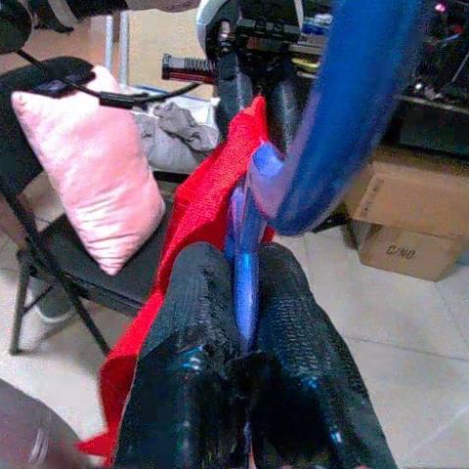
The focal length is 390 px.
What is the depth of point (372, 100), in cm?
5.4
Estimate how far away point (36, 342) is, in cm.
105.0
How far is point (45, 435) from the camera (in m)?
0.409
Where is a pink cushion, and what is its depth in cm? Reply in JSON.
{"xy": [85, 144], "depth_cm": 74.4}
